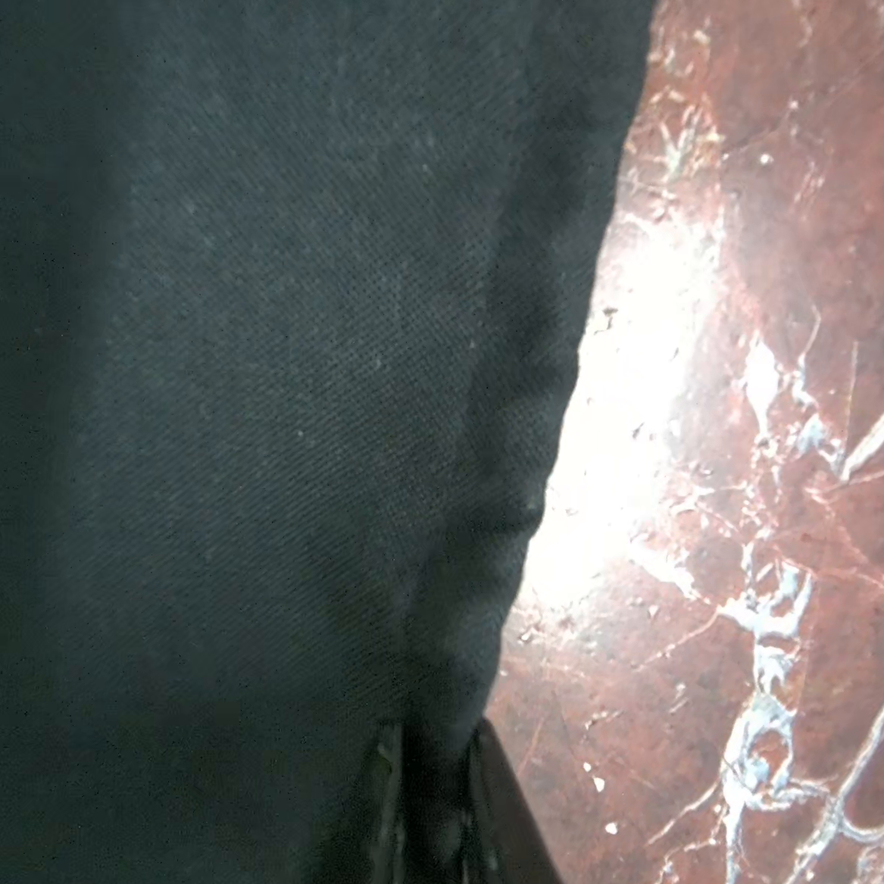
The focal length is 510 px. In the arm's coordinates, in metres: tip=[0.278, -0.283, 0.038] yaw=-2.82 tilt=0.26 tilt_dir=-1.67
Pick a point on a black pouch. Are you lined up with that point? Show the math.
Black pouch: pixel (176, 393)
Going straight down, the gripper lands at: (432, 739)
Gap right in the image: about -0.046 m
Gap up in the image: about 0.059 m
Image right, in the arm's axes = (cos(yaw), sin(yaw)) = (cos(-2.82), sin(-2.82)) = (-0.949, -0.316)
Image up, in the arm's axes = (-sin(yaw), cos(yaw)) = (0.316, -0.949)
Move = gap right * image right + gap up * image up = -0.046 * (-0.949, -0.316) + 0.059 * (0.316, -0.949) = (0.062, -0.041) m
Target = tip + move = (0.278, -0.283) + (0.062, -0.041) = (0.340, -0.324) m
Distance to move = sqrt(0.062^2 + (-0.041)^2) = 0.074 m
Lined up (within 0.02 m)? 0.074 >= 0.02, so no
